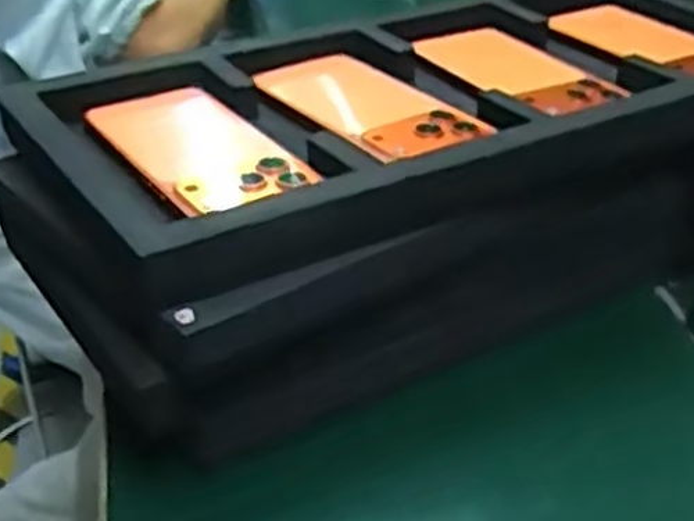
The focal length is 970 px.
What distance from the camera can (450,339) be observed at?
1.801 feet

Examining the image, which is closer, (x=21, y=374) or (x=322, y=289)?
(x=322, y=289)

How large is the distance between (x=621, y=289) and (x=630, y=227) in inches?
1.73

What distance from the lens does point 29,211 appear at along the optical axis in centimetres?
52.6

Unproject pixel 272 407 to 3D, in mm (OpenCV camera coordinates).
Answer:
(-38, 75, 494)

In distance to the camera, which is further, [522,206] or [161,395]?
[522,206]

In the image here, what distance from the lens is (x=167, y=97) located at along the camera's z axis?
0.589 metres

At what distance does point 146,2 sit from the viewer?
86.1 centimetres

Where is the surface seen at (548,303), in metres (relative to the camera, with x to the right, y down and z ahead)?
(0.122, 0.026, 0.584)

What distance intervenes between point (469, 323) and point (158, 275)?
0.666 ft

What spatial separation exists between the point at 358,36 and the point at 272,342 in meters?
0.271

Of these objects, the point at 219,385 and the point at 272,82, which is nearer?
the point at 219,385

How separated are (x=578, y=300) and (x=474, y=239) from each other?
0.117m

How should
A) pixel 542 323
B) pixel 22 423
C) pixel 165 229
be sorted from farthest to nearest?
pixel 22 423, pixel 542 323, pixel 165 229

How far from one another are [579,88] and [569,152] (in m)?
0.080

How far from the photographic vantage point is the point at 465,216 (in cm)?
50.1

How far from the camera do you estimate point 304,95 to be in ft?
2.152

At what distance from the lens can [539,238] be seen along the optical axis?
54.8 cm

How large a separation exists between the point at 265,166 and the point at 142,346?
0.393ft

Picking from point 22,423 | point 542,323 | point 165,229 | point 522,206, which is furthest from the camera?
point 22,423

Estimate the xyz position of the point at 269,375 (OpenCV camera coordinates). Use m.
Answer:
(-0.038, 0.056, 0.475)

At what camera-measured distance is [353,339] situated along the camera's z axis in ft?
1.635

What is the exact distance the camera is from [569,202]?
548mm
